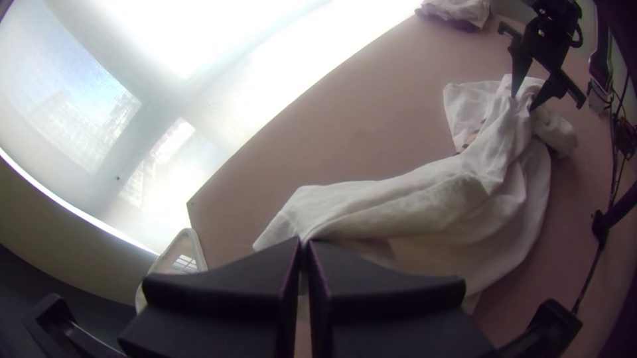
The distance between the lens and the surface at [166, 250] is 21.2 inches.
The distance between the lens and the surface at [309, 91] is 23.0 inches.
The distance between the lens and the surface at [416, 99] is 15.9 inches.
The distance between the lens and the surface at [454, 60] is 15.9 inches.
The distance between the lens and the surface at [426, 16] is 20.1 inches.
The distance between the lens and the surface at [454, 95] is 13.6 inches.
